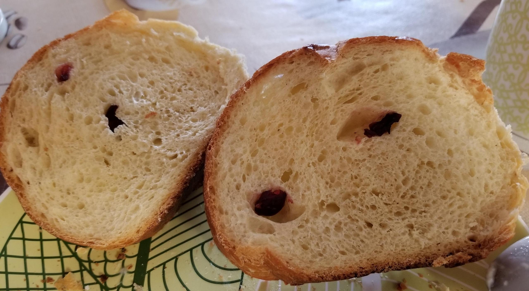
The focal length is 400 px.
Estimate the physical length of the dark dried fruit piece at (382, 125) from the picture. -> About 1.5 cm.
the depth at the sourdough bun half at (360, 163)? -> About 14.9 cm.
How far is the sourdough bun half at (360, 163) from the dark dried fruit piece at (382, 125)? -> About 1.6 cm.
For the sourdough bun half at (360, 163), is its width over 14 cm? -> No.
